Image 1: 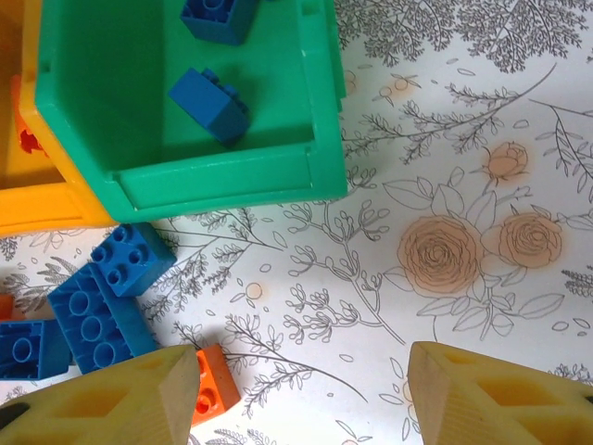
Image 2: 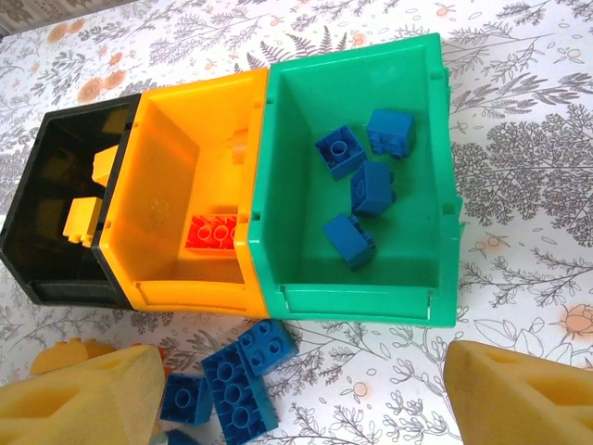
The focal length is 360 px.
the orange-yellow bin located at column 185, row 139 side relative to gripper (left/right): Left.
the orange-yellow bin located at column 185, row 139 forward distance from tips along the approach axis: 278 mm.
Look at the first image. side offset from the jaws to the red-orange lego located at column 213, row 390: 42 mm left.
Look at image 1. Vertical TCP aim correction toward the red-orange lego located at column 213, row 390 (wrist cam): Down.
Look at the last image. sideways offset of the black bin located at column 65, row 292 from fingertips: 205 mm left.
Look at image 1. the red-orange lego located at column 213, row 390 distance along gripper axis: 53 mm.
